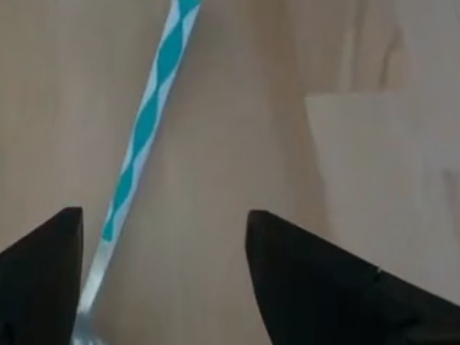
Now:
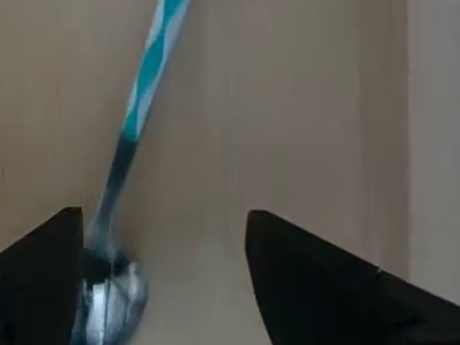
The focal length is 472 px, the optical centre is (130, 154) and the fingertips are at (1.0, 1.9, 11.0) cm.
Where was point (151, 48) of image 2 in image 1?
[124, 174]
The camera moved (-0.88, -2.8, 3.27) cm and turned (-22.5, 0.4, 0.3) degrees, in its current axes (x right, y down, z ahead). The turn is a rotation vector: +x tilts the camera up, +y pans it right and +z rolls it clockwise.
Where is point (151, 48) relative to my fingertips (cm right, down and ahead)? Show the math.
In image 1: (124, 174)
Lens distortion: small
With the camera's turn undone = (124, 174) rotated by (22.5, -0.4, -0.3) degrees = (120, -18)
Shift in y = -18 − 48 = -66 px
Pixels from centre = -18 − 154 = -172 px
Depth = (focal length × move down − pixels from centre × move ahead) ÷ shift = (472 × (-2.8) − (-172) × 3.27) ÷ (-66) = (-1321.6 − (-562.44)) ÷ (-66) = -759.16 ÷ (-66) = 11.5 cm
Right of the camera = (x − centre x) × depth ÷ focal length = (151 − 130) × 11.5 ÷ 472 = 0.5 cm
Down from the camera = (y − centre y) × depth ÷ focal length = (48 − 154) × 11.5 ÷ 472 = -2.6 cm
Offset = (right, down, depth) − fingertips = (0.5, -2.6, 11.5) − (1.0, 1.9, 11.0) = (-0.5, -4.5, 0.5) cm
Would the fingertips close on that exact spot? no
